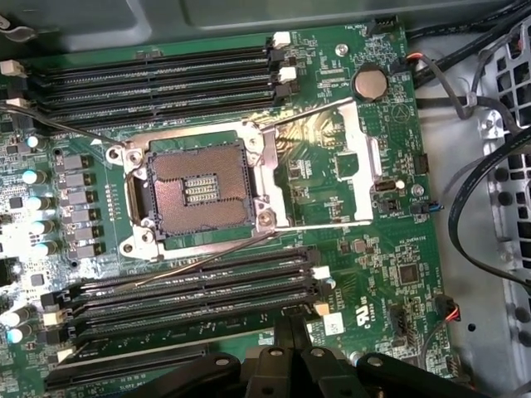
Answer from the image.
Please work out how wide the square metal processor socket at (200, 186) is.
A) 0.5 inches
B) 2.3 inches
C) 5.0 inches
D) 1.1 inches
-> B)
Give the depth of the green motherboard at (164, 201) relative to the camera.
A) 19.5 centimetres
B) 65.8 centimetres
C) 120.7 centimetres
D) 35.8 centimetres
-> A)
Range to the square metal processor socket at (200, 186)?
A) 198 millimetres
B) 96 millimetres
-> A)
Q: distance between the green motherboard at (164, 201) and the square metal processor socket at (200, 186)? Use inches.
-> 0.9 inches
